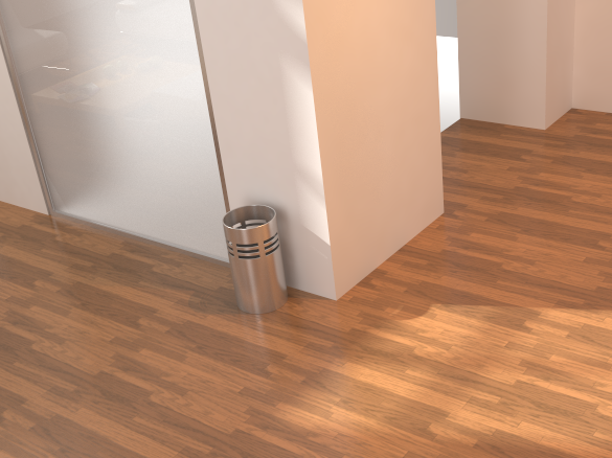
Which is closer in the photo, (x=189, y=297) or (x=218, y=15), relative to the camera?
(x=218, y=15)

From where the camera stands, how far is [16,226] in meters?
5.52

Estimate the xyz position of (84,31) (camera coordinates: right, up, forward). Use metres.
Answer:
(-1.10, 0.98, 4.67)

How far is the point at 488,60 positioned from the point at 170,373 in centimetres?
310

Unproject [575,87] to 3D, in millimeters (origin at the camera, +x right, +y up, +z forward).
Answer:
(1737, 909, 6079)

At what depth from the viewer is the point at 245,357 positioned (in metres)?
4.03

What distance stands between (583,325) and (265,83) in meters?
1.71

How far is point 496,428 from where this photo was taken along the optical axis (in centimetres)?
343

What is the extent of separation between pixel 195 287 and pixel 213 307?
0.25 meters

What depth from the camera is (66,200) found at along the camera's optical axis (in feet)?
17.9

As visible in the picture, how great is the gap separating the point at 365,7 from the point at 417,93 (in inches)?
25.3

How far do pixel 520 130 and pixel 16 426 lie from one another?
11.9ft

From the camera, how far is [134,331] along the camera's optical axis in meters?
4.31

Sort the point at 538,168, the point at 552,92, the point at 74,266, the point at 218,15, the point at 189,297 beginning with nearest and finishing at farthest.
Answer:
the point at 218,15 < the point at 189,297 < the point at 74,266 < the point at 538,168 < the point at 552,92

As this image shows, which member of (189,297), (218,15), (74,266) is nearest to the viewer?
(218,15)

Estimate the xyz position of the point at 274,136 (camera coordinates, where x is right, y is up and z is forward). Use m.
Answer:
(-0.14, 0.41, 4.14)

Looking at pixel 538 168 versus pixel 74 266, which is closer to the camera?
pixel 74 266

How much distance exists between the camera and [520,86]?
5.86 meters

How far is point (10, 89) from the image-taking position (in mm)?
5258

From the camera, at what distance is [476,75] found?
6.02m

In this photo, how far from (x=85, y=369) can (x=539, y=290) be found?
6.83ft

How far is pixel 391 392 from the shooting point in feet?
12.1

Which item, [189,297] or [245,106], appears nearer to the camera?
[245,106]
